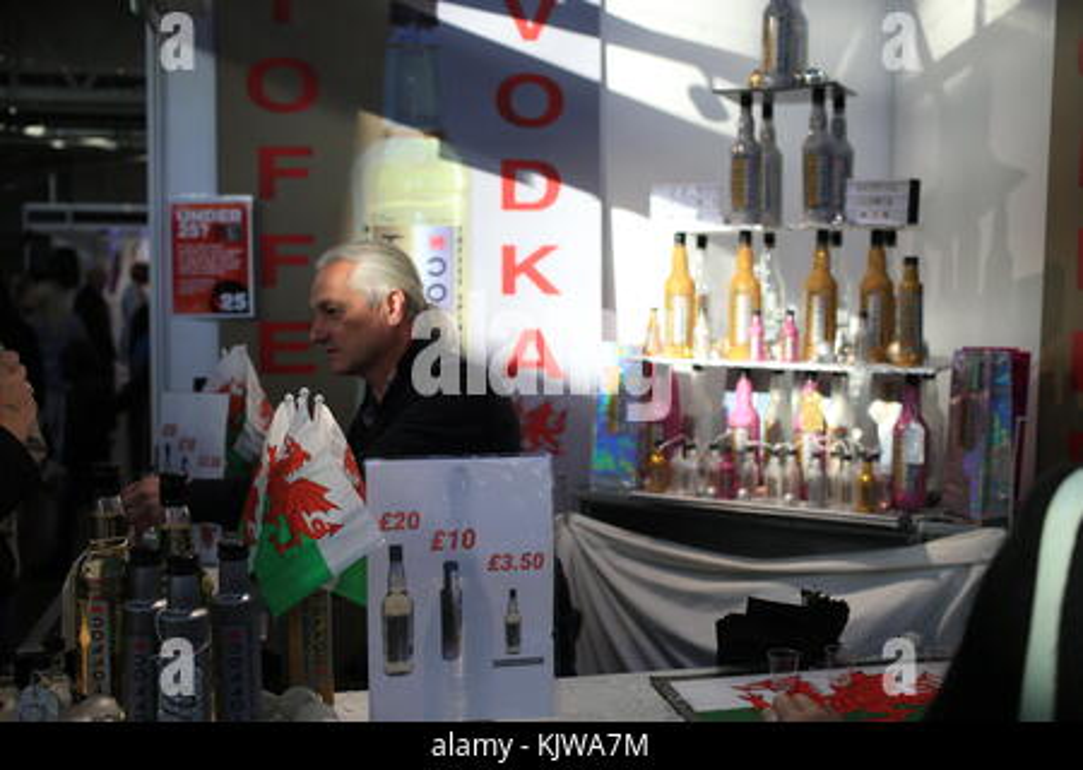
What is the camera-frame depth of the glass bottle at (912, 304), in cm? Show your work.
Opposite edges: (907, 256), (911, 366)
True span parallel to the image plane ≈ 31.9 cm
Span in pixels = √((911 - 907)² + (366 - 256)²) = 110 px
Focal length ≈ 1130 px
Distance from the camera = focal length · true span / span in pixels = 1130 · 31.9 / 110 = 327.7 cm
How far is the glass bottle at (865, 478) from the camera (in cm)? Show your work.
Opposite edges: (866, 451), (866, 512)
True span parallel to the image plane ≈ 18.0 cm
Span in pixels = 512 - 451 = 61 px
Distance from the camera = focal length · true span / span in pixels = 1130 · 18.0 / 61 = 333.4 cm
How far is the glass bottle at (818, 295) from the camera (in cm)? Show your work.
Opposite edges: (822, 228), (819, 362)
True span parallel to the image plane ≈ 41.2 cm
Span in pixels = √((822 - 819)² + (362 - 228)²) = 134 px
Distance from the camera = focal length · true span / span in pixels = 1130 · 41.2 / 134 = 347.4 cm
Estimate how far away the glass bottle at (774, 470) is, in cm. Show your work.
Opposite edges: (775, 445), (775, 501)
True span parallel to the image plane ≈ 17.4 cm
Span in pixels = 501 - 445 = 56 px
Distance from the camera = focal length · true span / span in pixels = 1130 · 17.4 / 56 = 351.1 cm
